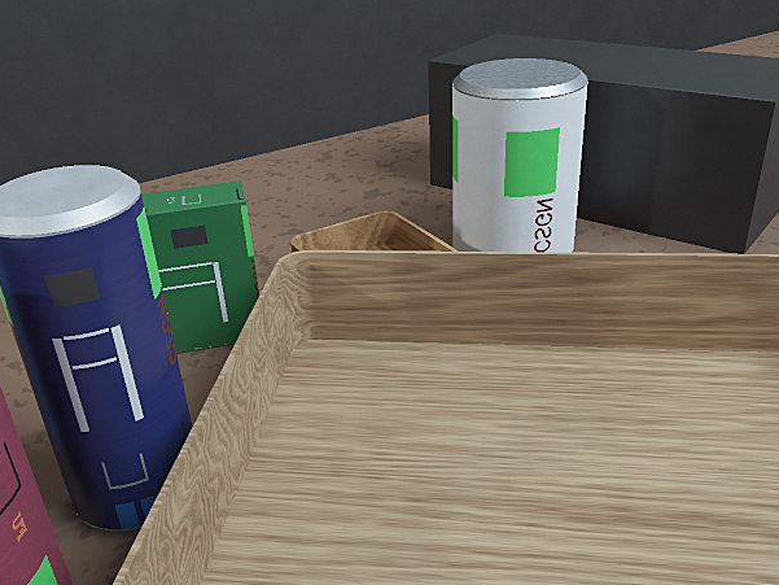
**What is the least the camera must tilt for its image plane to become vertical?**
Roughly 30°.

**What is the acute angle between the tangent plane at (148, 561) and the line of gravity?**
Roughly 0°.

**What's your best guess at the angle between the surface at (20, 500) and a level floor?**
Roughly 90°.

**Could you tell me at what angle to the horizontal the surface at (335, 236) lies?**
Roughly 90°.

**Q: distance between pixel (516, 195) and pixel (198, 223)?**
Roughly 176 millimeters.

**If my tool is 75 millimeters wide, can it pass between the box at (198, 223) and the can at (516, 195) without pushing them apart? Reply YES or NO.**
YES.

